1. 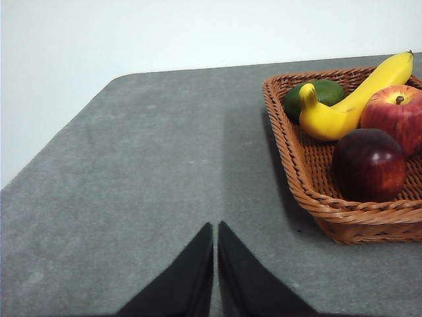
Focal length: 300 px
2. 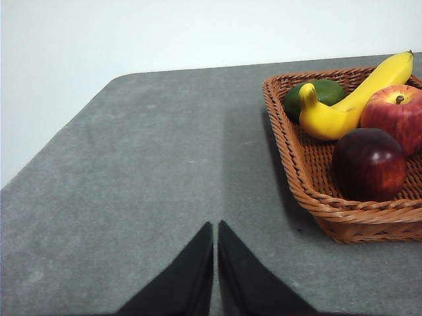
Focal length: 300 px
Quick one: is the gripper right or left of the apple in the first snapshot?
left

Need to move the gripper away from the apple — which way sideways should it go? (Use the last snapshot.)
left

